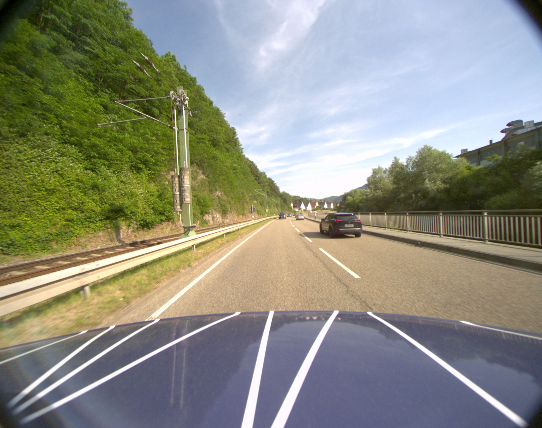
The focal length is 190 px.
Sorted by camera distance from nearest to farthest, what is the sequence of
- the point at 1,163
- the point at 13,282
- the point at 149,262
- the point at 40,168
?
the point at 149,262 < the point at 13,282 < the point at 1,163 < the point at 40,168

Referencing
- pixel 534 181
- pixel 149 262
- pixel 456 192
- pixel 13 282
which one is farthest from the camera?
pixel 456 192

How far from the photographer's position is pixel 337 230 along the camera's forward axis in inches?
405

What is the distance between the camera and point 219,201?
1374 inches

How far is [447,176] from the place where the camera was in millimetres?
30572

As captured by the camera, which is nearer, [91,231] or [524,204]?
[91,231]

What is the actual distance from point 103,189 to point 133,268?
12.5 meters

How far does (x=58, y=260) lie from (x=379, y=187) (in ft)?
167

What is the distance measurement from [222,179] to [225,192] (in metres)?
2.58

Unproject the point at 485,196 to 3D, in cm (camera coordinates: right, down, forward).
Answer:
(2783, -261, 2484)

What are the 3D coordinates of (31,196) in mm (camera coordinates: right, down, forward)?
(-12904, -1045, 10211)

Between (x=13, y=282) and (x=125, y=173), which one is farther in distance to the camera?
(x=125, y=173)

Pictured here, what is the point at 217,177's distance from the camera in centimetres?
3591

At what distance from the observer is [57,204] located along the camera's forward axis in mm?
11047

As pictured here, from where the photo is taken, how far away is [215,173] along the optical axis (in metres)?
35.7

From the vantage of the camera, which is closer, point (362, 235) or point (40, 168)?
point (362, 235)

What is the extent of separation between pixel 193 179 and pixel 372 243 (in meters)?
28.5

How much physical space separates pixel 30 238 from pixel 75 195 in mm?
3690

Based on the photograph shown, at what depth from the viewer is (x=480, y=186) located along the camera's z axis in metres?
26.0

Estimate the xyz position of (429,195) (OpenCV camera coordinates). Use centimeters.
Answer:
(2734, -363, 3305)

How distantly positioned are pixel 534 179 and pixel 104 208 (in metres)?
37.4

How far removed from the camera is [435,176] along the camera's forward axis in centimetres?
3117

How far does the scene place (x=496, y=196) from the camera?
23801mm
